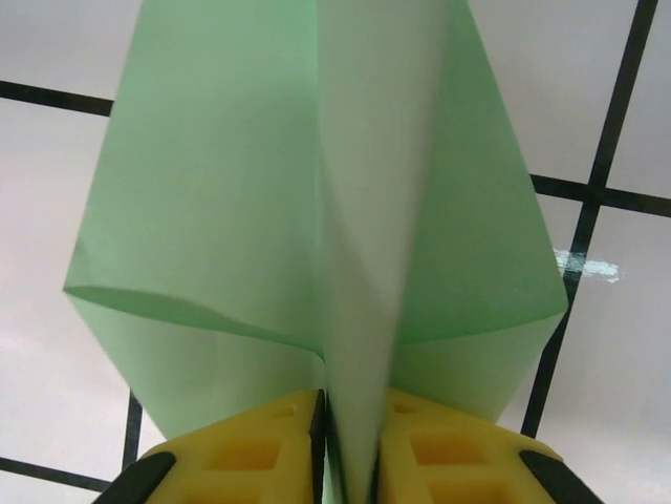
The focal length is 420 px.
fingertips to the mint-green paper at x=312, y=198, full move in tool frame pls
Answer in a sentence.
I can touch the mint-green paper at x=312, y=198 with my fingertips by moving 0.7 centimetres left, 4.3 centimetres up and 1.9 centimetres forward.
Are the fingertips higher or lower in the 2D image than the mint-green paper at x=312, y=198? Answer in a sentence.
In the 2D image, the fingertips appear lower than the mint-green paper at x=312, y=198.
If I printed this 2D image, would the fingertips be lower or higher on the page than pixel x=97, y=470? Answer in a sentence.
In the 2D image, the fingertips appear higher than pixel x=97, y=470.
